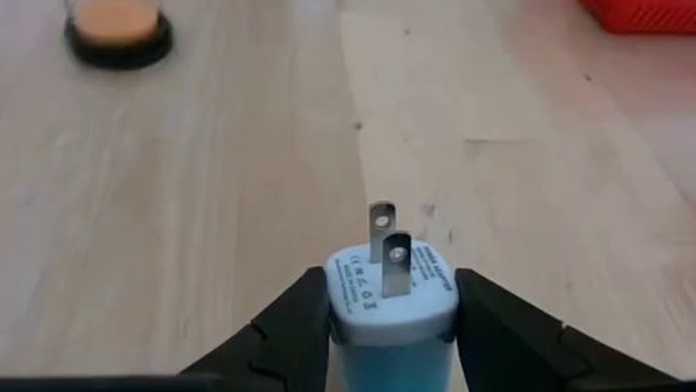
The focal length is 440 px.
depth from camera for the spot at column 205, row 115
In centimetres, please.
about 18 cm
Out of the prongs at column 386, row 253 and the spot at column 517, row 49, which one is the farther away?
the spot at column 517, row 49
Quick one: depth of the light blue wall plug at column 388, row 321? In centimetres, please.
about 9 cm
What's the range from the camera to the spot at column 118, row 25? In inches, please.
about 7 in
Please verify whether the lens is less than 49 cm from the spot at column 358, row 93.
yep
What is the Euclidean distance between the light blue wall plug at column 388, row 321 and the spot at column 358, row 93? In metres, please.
about 0.14 m
